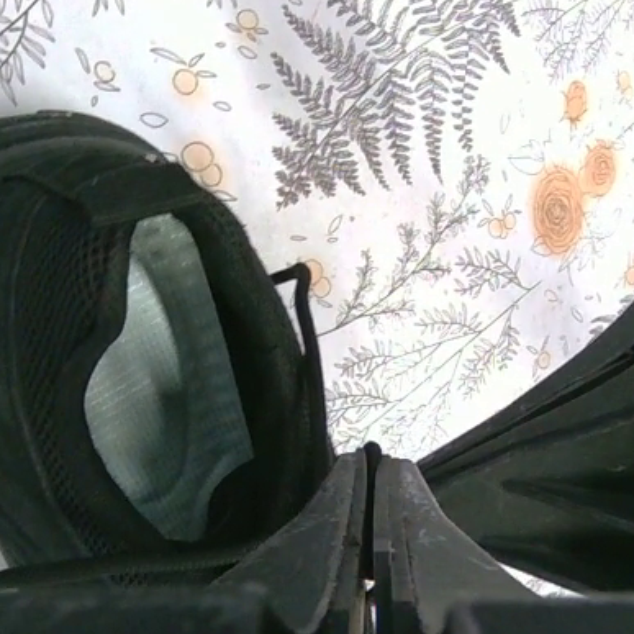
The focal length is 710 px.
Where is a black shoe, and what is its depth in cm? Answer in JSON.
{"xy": [7, 208], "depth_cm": 13.5}
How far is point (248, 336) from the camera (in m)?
0.17
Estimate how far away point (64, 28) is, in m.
0.21
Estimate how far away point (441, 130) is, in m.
0.31
